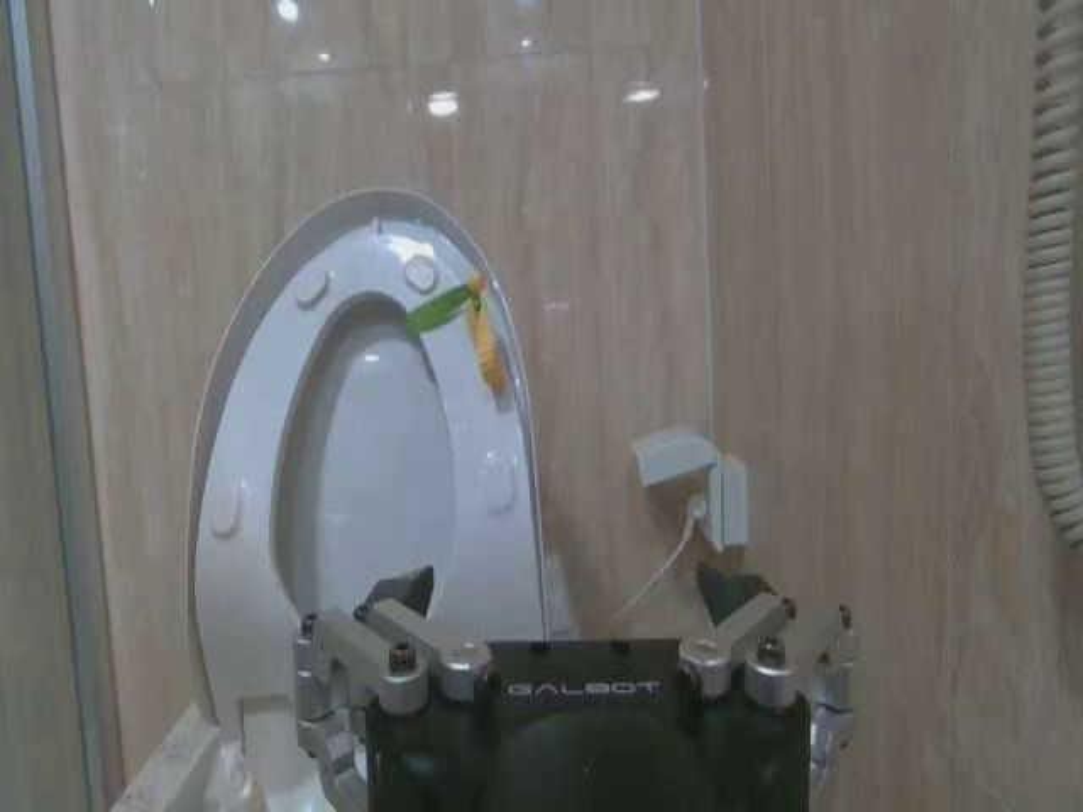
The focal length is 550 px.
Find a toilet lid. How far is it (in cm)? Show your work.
Position in the image: (362, 457)
Opposite edges: (192, 480), (531, 454)
Size in the image = sqrt((531 - 192)**2 + (480 - 454)**2) = 340 px
Physical size ~ 37.0 cm
Distance = focal length * physical size / size in the image = 550 * 37.0 / 340 = 59.9 cm
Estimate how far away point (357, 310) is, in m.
0.646
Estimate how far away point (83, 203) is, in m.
0.915
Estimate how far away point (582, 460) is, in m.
0.952
